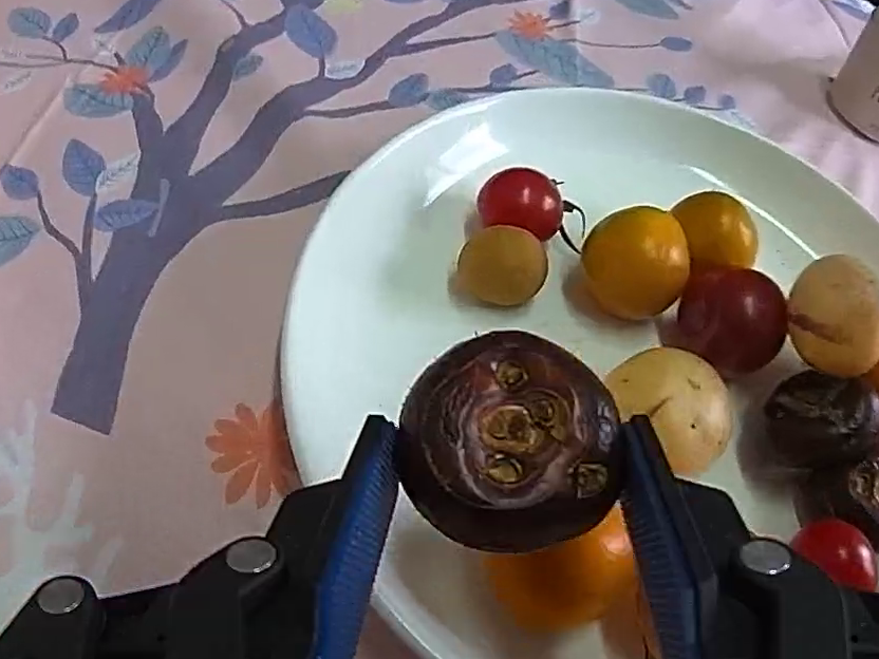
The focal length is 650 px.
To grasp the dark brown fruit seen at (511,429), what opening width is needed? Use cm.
About 3.8 centimetres, judging by the image.
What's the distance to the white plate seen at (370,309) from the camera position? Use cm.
I'd estimate 19.8 centimetres.
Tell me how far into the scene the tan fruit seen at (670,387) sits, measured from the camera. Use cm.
Looks like 17.4 centimetres.
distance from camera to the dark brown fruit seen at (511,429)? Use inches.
Estimated at 4.4 inches.
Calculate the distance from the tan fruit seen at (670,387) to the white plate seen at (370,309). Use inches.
About 3.6 inches.
